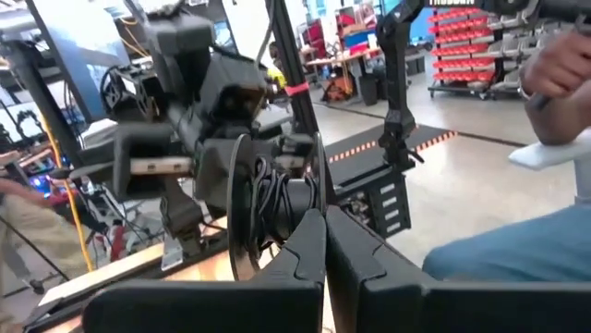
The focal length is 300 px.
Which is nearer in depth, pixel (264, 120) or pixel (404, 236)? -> Pixel (264, 120)
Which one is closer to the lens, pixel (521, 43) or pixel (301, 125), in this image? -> Pixel (301, 125)
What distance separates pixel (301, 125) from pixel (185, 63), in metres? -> Roughly 0.47 metres
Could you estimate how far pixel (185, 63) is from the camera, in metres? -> Roughly 0.28 metres
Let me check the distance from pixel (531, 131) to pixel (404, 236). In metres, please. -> Roughly 1.67 metres
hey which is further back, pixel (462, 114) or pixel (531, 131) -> Pixel (462, 114)
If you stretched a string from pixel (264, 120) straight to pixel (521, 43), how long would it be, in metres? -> Roughly 3.11 metres
